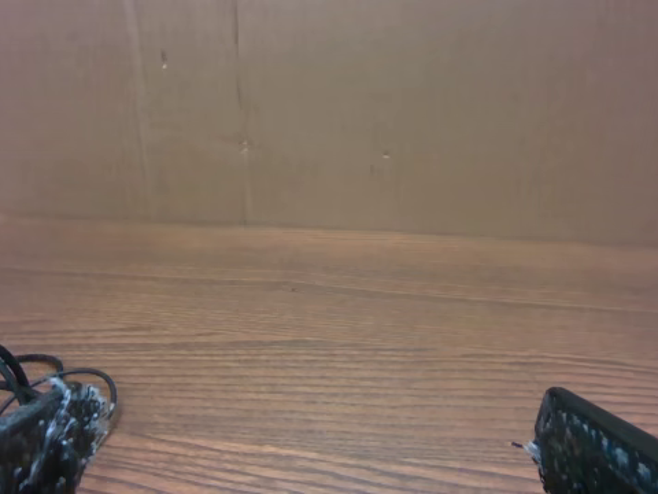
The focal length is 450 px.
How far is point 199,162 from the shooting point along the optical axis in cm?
61.9

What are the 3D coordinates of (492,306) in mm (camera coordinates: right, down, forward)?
(171, 62, 468)

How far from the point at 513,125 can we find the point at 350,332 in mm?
344

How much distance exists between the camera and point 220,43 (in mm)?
549

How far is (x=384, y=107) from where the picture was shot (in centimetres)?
56.5

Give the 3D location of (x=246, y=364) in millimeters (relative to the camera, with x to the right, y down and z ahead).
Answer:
(-71, 100, 381)

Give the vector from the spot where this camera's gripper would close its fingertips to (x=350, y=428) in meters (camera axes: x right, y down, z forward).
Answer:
(0.017, 0.096, 0.226)

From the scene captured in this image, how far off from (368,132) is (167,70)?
0.889ft

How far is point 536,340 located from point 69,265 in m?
0.525

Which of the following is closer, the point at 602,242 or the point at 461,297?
the point at 461,297

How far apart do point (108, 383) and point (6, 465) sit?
0.320 metres

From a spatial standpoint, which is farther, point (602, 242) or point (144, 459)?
point (602, 242)

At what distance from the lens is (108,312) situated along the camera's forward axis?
1.458ft

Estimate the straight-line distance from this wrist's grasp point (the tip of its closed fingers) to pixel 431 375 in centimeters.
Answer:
30.0

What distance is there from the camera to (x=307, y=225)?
0.644 metres

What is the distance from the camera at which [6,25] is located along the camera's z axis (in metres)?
0.560

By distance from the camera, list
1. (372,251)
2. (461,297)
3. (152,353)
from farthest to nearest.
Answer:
(372,251), (461,297), (152,353)

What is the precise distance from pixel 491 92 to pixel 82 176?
0.575 meters

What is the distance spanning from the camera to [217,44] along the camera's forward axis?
0.550 meters

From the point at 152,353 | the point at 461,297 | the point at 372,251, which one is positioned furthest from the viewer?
the point at 372,251

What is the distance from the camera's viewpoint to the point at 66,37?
561mm

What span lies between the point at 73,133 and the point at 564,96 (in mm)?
650

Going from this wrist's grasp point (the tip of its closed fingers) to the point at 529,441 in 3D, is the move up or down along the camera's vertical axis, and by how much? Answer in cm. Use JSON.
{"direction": "down", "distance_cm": 10.2}

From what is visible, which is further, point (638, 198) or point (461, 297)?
point (638, 198)

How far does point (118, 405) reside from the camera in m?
0.335

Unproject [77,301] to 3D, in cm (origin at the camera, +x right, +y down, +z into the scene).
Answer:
(-26.4, 5.7, 46.1)

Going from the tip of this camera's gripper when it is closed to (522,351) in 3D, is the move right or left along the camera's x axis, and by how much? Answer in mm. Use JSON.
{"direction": "right", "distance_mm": 176}
